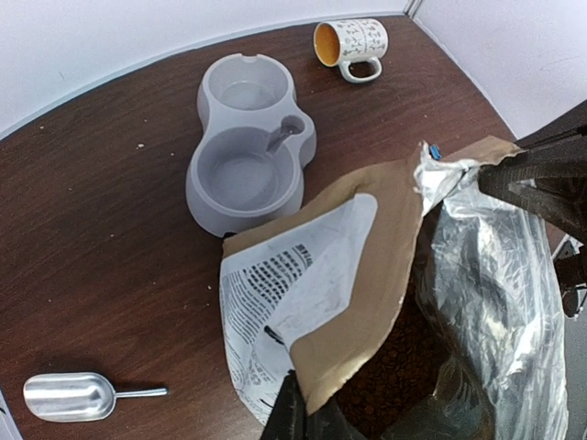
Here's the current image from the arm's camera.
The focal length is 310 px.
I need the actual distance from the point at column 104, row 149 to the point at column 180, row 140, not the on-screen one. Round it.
12 cm
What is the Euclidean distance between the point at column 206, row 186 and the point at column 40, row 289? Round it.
28 cm
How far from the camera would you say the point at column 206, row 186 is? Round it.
38 cm
